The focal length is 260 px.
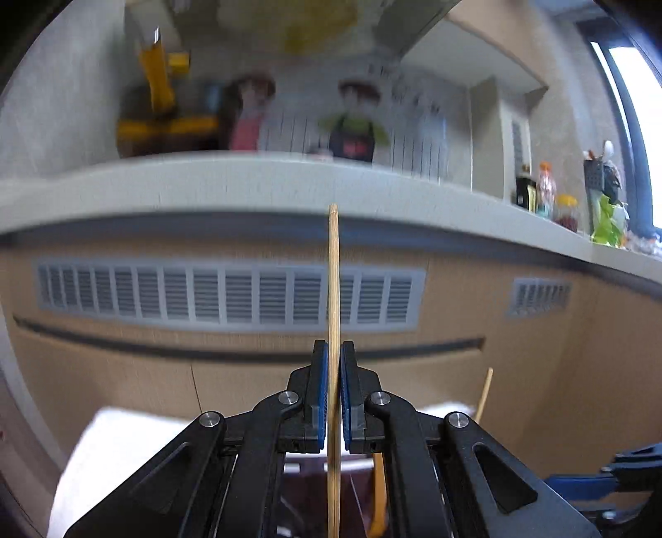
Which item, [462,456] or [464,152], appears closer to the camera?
[462,456]

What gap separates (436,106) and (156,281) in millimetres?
1115

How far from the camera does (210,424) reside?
64mm

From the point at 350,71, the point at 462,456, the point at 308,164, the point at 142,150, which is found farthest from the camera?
the point at 350,71

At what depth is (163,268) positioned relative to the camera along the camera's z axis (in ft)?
0.779

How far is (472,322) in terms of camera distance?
1.136 ft

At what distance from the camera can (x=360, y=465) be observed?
0.155 metres

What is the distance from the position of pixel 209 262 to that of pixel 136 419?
0.874ft

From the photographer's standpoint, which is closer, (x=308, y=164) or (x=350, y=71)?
(x=308, y=164)

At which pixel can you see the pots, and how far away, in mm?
(166, 124), 324 mm

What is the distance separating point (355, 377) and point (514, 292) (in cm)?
40.5

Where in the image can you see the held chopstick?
(333,290)

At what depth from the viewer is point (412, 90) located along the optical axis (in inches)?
30.62

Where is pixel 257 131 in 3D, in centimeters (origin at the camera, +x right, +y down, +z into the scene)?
(-24.6, -48.9, 71.5)

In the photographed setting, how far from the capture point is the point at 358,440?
66 mm

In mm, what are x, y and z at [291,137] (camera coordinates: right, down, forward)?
(-133, -472, 743)

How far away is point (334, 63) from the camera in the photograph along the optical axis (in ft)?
2.285

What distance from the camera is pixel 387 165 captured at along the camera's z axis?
0.832m

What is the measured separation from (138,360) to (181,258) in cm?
16.0
